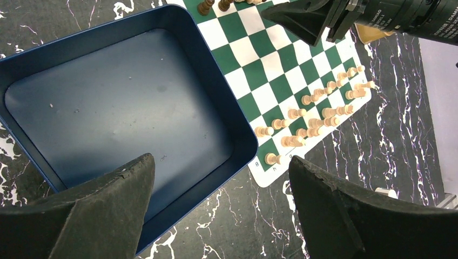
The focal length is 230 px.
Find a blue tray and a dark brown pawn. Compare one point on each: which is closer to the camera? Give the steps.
Blue tray: at (116, 93), depth ≈ 25.0 cm
Dark brown pawn: at (202, 11), depth ≈ 29.9 cm
Compare the depths: 25.0 < 29.9
Closer to the camera: blue tray
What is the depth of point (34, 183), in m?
0.21
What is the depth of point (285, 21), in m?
0.29
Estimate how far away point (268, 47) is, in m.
0.35
